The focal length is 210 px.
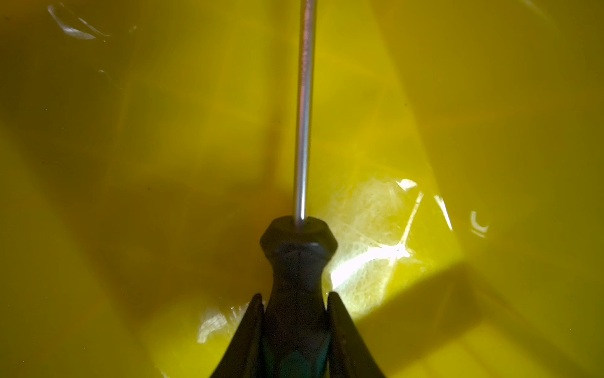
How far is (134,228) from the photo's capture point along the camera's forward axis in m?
0.09

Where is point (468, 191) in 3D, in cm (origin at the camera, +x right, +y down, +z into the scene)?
(6.6, 0.1, 8.6)

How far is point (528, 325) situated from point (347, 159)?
0.09m

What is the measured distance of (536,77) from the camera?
5.1 centimetres

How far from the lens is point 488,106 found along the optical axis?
64 millimetres

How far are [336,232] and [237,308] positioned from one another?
59 mm

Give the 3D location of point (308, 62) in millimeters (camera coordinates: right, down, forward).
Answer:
(2, -43, 76)

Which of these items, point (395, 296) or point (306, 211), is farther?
point (395, 296)

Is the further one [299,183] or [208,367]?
[208,367]

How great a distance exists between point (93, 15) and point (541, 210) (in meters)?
0.17

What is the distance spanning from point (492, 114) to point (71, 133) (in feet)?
0.50

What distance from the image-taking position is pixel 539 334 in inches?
3.23

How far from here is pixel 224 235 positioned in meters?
0.10

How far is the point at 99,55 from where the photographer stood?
8.1 cm

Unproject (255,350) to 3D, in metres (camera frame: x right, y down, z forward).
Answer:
(-0.014, 0.046, 0.066)

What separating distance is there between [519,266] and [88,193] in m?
0.17

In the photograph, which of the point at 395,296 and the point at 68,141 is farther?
the point at 395,296

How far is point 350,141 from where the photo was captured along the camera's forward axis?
0.09 metres

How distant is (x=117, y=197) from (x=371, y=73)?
11.9 cm

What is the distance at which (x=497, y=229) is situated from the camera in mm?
82

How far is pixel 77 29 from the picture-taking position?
0.259 ft
